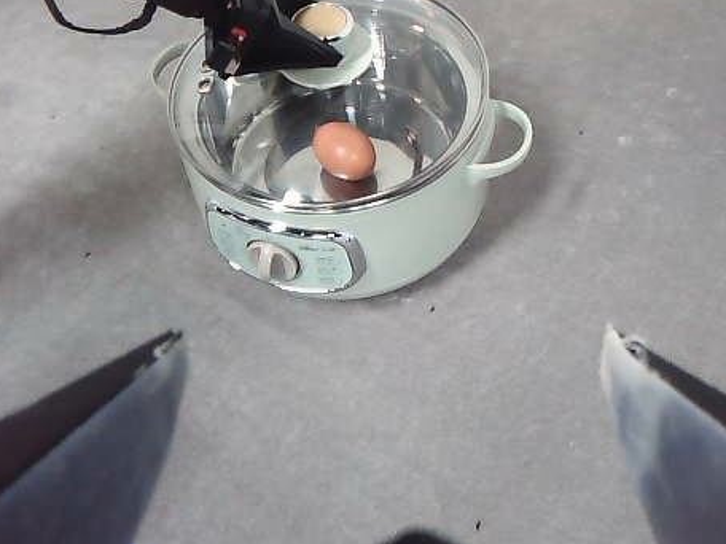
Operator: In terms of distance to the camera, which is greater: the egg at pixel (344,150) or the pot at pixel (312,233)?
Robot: the egg
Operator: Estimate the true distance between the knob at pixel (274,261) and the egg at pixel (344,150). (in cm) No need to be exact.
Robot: roughly 11 centimeters
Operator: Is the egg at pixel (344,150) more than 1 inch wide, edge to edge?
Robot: yes
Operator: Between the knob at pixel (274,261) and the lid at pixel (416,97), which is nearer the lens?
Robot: the knob
